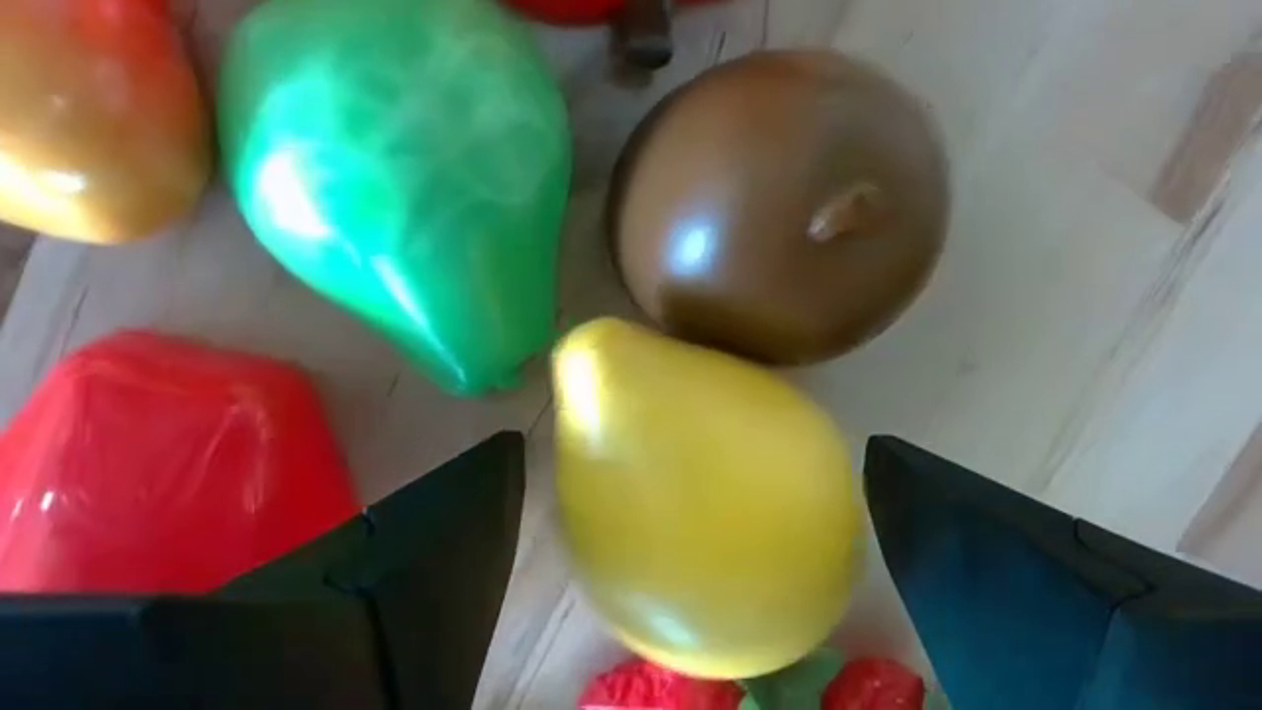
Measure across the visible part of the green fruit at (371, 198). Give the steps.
True size ≈ 4.3 cm
Edge pixels: (235, 198), (566, 198)
Apparent size = 566 - 235 = 331 px
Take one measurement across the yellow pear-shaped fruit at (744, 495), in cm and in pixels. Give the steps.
True size ≈ 4.1 cm
Edge pixels: (557, 501), (853, 492)
Apparent size = √((853 - 557)² + (501 - 492)²) = 296 px
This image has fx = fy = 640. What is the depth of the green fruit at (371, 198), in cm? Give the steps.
Depth = focal length × true size / apparent size = 640 × 4.3 / 331 = 8.3 cm
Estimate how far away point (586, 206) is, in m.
0.104
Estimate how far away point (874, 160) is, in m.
0.075
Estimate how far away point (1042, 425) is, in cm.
12.9
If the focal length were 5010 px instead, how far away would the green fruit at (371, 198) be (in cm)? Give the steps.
Depth = focal length × true size / apparent size = 5010 × 4.3 / 331 = 65.1 cm
